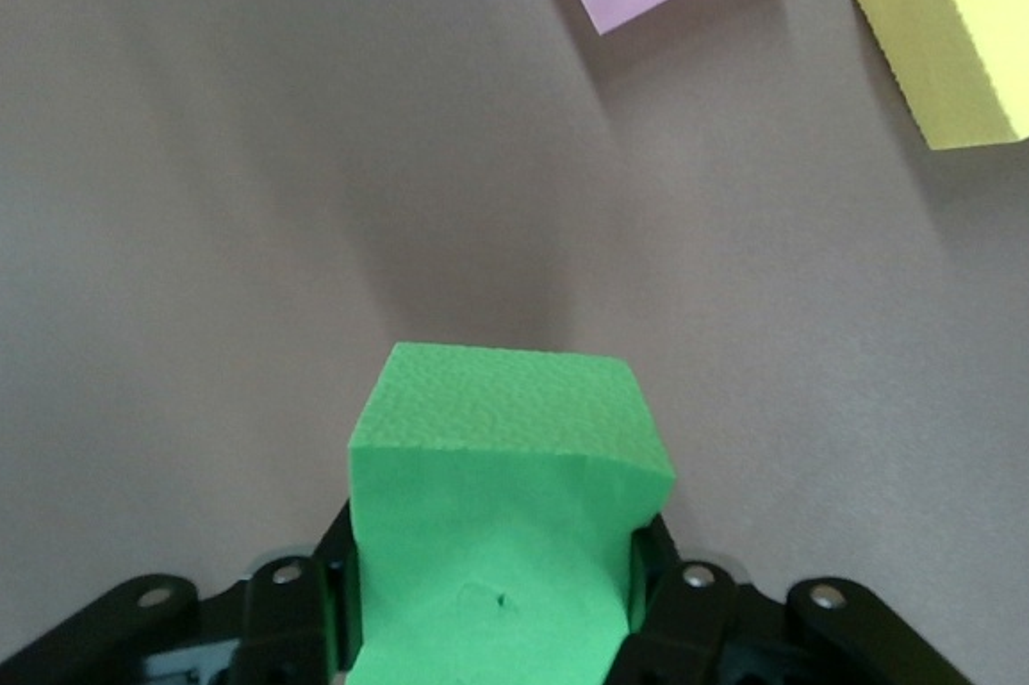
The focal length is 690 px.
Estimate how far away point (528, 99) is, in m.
0.24
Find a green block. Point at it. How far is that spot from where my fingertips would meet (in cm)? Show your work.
Where the fingertips would meet: pixel (504, 538), depth ≈ 16.4 cm
Green block: pixel (509, 466), depth ≈ 12.5 cm
Ahead = object depth - fingertip depth = 12.5 - 16.4 = -3.9 cm
Right of the fingertips ≈ 0.3 cm
Down from the fingertips ≈ -2.8 cm
Straight-line distance = sqrt(ahead^2 + right^2 + down^2) = sqrt((-3.9)^2 + 0.3^2 + (-2.8)^2) = 4.8 cm
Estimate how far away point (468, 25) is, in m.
0.24
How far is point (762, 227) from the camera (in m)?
0.23
